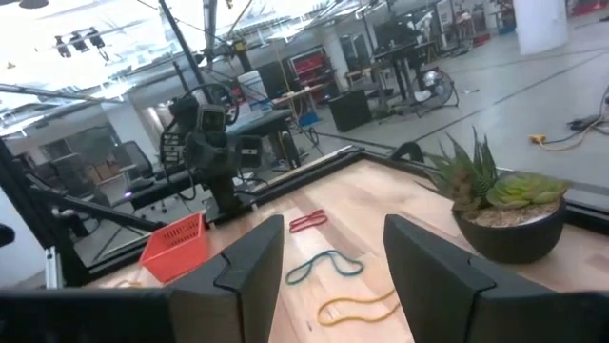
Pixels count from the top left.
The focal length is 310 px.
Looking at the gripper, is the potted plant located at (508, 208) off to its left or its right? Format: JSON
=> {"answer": "right"}
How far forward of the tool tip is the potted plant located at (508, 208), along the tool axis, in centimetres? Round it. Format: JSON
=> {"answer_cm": 17}
